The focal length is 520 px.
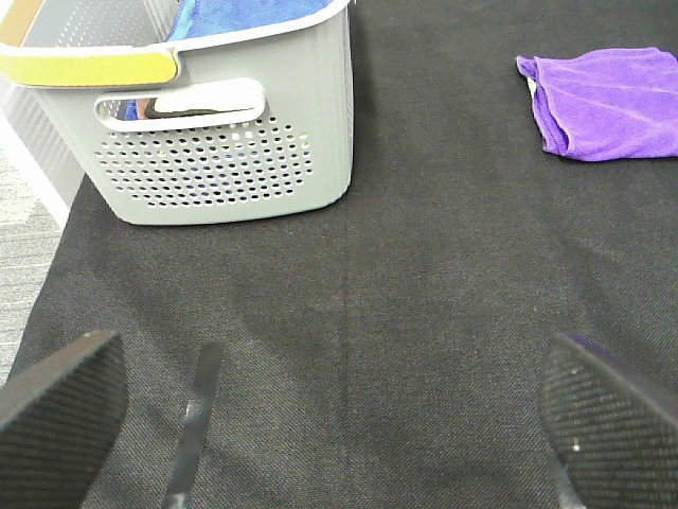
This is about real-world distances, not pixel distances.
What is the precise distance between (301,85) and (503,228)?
0.203 meters

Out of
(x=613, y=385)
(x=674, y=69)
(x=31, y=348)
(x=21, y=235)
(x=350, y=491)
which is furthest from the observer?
(x=21, y=235)

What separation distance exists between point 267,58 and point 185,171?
119 mm

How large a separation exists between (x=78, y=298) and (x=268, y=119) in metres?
0.215

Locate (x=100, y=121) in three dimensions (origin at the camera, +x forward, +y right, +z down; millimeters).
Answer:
(352, -158, -73)

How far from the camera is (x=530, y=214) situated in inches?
17.09

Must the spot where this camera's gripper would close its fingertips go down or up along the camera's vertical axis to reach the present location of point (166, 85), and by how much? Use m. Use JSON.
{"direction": "up", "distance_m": 0.125}

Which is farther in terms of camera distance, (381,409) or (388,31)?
(388,31)

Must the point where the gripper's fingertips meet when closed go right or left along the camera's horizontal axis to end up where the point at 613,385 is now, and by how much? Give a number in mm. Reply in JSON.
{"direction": "right", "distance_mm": 52}

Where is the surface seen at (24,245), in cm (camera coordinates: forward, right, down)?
(128.3, -75.8, 3.4)

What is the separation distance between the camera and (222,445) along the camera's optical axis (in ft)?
1.097

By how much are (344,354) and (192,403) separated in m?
0.108

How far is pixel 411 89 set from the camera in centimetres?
56.6

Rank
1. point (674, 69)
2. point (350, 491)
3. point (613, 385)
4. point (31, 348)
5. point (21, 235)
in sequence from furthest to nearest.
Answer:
point (21, 235)
point (674, 69)
point (31, 348)
point (350, 491)
point (613, 385)

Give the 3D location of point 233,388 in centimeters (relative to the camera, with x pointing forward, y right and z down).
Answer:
(35.8, -7.1, 10.7)

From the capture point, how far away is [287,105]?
356mm

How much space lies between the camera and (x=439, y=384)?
1.137 feet

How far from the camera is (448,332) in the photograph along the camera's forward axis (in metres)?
0.371

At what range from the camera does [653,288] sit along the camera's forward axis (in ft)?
1.241

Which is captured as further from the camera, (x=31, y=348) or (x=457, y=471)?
(x=31, y=348)

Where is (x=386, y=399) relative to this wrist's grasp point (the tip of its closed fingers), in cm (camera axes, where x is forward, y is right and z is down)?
(22.3, 3.2, 7.8)

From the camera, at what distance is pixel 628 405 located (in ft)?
0.309

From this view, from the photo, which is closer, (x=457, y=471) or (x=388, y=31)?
(x=457, y=471)

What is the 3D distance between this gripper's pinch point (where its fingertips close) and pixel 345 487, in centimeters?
22.4

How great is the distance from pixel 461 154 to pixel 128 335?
1.069ft

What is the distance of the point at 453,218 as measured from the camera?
0.440m

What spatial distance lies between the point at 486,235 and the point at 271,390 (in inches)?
8.17
